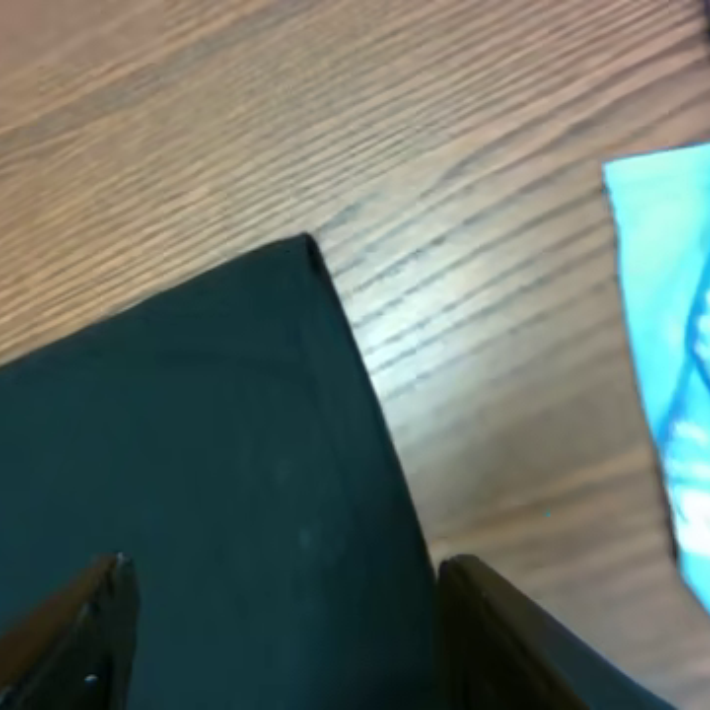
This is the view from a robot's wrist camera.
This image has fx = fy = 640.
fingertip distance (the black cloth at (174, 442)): 6.2 inches
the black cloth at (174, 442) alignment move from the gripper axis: left by 1.7 inches / down by 2.5 inches
